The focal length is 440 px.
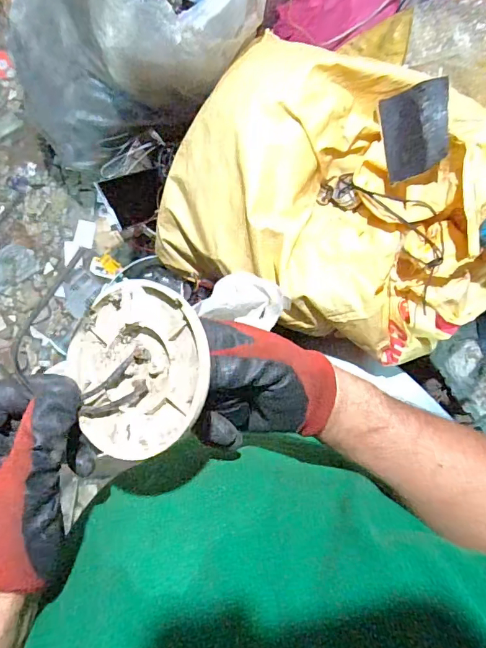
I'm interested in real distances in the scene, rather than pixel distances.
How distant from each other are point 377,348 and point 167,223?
17.65 inches

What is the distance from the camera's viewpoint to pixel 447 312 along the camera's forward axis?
2.242 ft

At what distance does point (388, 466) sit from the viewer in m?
0.35

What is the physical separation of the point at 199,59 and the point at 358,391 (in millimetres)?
649

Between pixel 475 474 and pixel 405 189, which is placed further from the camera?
pixel 405 189

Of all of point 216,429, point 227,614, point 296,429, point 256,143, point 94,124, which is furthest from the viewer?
point 94,124

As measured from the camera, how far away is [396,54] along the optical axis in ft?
2.67

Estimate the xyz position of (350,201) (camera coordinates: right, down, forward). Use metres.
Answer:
(0.186, -0.212, 0.755)

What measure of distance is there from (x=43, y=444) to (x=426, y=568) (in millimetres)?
213

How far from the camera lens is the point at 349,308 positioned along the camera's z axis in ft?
2.27

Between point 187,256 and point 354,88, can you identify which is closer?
point 354,88

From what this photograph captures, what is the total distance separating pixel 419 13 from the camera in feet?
2.48

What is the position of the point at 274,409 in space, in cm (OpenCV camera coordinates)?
(2.4, 6.4, 32.9)

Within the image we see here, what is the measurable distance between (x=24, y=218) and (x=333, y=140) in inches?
40.51

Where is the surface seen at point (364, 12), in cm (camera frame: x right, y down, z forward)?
(25.3, -65.0, 91.3)

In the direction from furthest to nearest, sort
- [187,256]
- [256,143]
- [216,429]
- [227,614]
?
[187,256], [256,143], [216,429], [227,614]

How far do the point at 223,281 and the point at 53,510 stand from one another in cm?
32.0

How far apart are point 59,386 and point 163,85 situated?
2.348ft

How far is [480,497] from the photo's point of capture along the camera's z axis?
330mm

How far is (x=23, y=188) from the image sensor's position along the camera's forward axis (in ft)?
4.44

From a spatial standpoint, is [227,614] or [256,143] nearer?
[227,614]

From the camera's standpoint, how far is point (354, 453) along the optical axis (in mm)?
358

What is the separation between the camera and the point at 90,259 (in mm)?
1354
